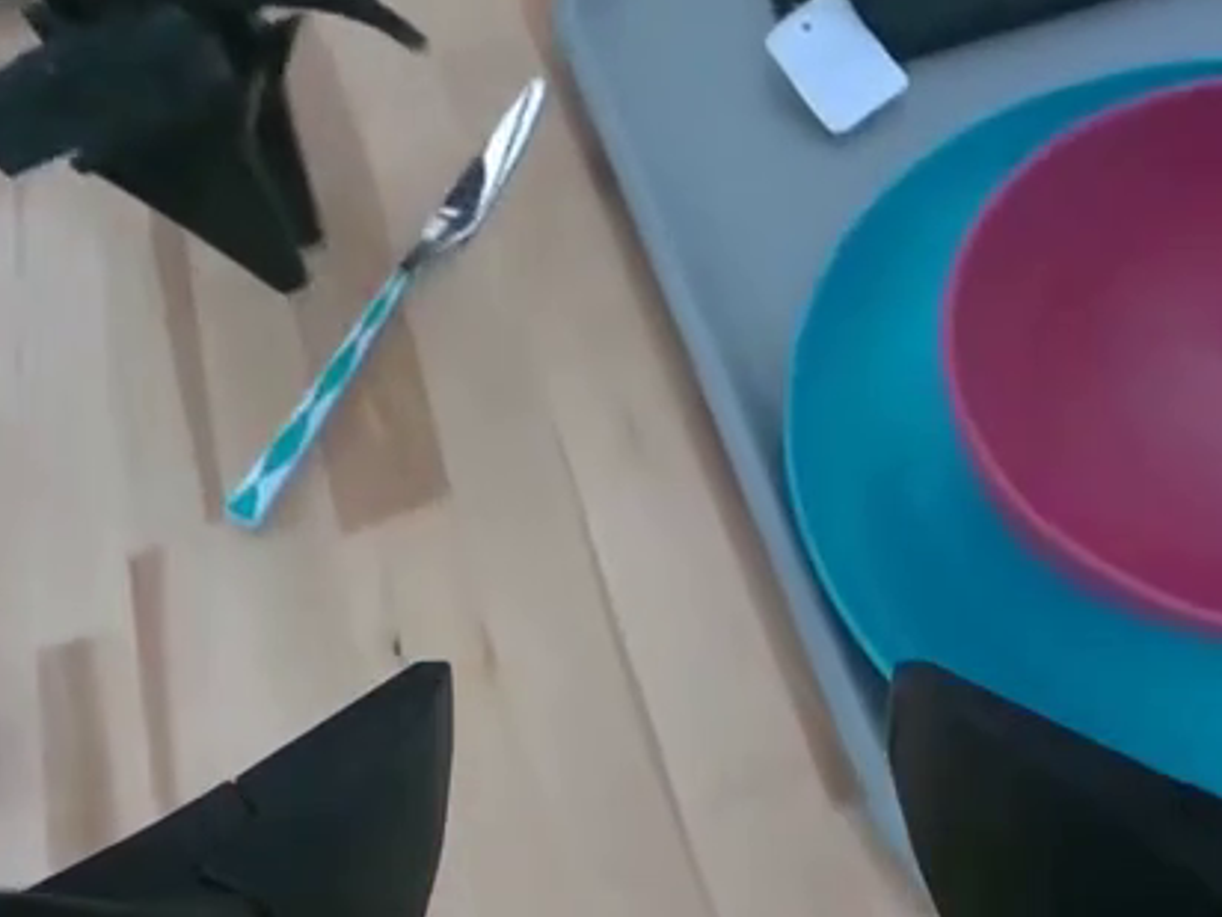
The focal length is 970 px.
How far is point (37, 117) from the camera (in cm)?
23.5
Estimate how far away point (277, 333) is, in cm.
40.2
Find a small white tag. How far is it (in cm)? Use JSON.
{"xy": [829, 57], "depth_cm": 37.0}
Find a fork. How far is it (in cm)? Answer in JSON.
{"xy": [378, 310], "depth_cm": 38.8}
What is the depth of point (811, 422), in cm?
30.3
